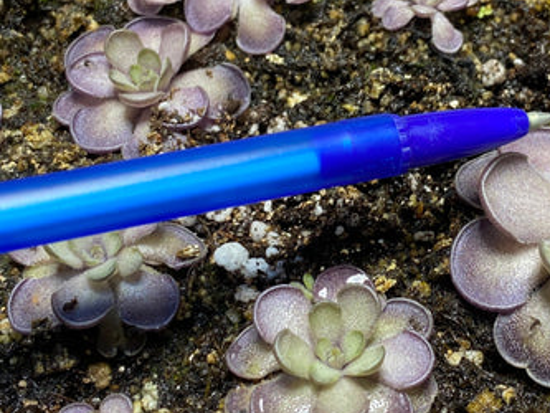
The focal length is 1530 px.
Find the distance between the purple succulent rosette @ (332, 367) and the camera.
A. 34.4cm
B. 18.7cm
B. 18.7cm
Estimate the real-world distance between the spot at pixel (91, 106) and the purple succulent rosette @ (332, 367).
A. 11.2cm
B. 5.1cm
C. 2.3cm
B. 5.1cm
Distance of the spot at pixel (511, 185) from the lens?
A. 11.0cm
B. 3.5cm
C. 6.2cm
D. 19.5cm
D. 19.5cm
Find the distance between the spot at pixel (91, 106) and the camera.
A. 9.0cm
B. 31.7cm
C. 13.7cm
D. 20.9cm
D. 20.9cm
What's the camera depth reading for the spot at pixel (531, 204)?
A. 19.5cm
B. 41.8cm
A. 19.5cm
